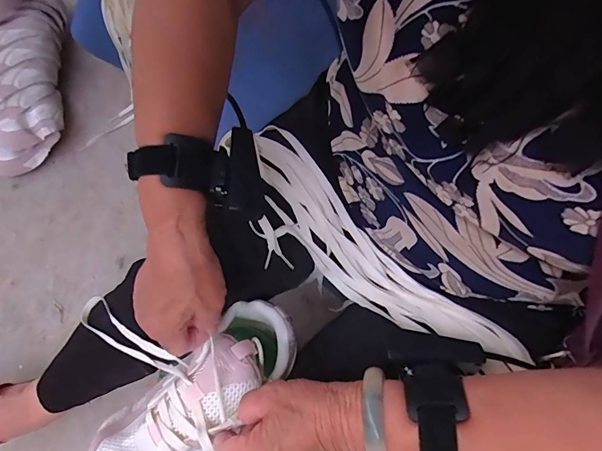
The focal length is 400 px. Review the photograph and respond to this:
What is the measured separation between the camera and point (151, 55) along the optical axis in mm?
254

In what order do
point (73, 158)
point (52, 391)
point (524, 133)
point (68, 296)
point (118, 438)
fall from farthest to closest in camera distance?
point (73, 158) > point (68, 296) > point (52, 391) > point (118, 438) > point (524, 133)

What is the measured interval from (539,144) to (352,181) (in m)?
0.17

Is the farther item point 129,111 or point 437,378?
point 129,111

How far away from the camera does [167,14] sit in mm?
253

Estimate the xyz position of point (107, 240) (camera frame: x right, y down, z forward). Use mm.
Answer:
(-389, 29, 768)

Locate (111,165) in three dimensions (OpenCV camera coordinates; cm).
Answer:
(-40.1, -12.8, 81.1)

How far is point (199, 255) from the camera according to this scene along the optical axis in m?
0.27

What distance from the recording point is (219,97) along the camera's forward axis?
301 mm

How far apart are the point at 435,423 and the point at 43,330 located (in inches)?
27.54

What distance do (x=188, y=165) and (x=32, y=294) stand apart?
0.62 meters

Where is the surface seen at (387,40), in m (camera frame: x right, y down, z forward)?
(0.053, -0.115, 0.251)

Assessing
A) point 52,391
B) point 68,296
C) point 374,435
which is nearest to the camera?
point 374,435

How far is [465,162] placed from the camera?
255 mm

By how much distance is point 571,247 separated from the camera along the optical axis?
235 millimetres

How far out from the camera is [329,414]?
26.9cm

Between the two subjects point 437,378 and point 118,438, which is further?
point 118,438

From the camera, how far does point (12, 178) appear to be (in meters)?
0.74

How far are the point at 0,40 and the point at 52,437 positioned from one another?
2.368 ft

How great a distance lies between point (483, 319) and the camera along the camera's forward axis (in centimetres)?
34.4

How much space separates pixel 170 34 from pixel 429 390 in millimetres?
292

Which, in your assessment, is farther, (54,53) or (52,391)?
(54,53)

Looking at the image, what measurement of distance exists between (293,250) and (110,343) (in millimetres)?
217
